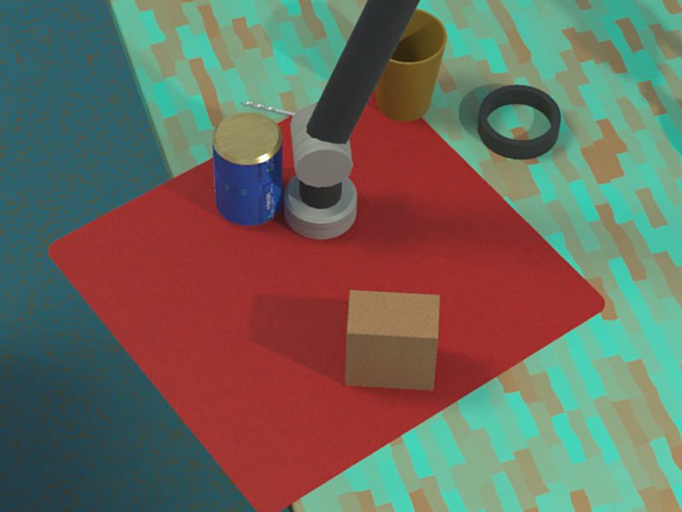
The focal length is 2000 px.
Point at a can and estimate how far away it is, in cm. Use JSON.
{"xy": [248, 168], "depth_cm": 208.8}
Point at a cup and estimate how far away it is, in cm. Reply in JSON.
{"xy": [413, 69], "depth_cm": 218.2}
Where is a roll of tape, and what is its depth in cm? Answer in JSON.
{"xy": [521, 98], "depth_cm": 227.8}
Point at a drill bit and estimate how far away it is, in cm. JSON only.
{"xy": [269, 108], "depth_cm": 227.0}
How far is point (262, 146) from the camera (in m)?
2.094
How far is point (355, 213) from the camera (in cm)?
217.1
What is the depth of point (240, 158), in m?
2.083
